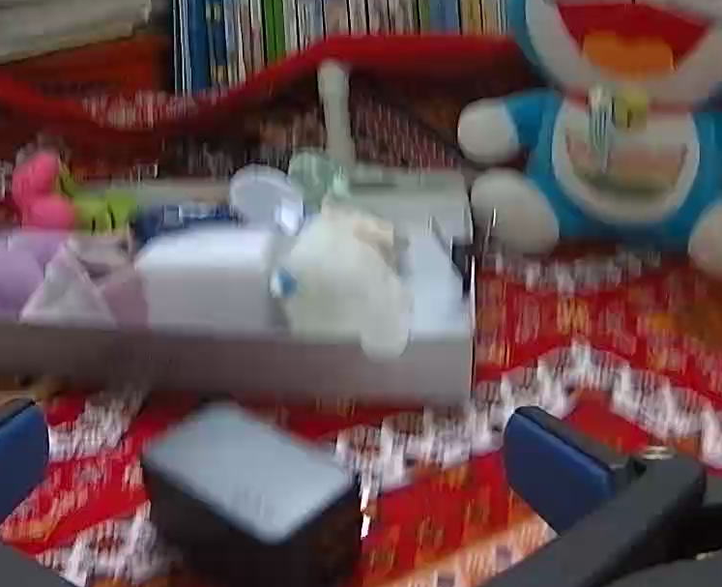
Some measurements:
Along the camera's depth axis, how much farther is the white sponge block @ column 207, row 266 than the small black box @ column 258, row 503? Report lengths in cm.

11.9

From the camera, how far is the Doraemon plush @ column 630, row 73? Report lengths in cm.

39.7

Along the viewing direction, how far away is the white fluffy toy @ column 350, row 276? Report lengths in cm.

31.9

Pick the nearer of point column 360, row 585 and the shallow white box @ column 195, row 363.

point column 360, row 585

From where this photo was taken, how far away is point column 357, row 350? Report lengths in cm.

30.3

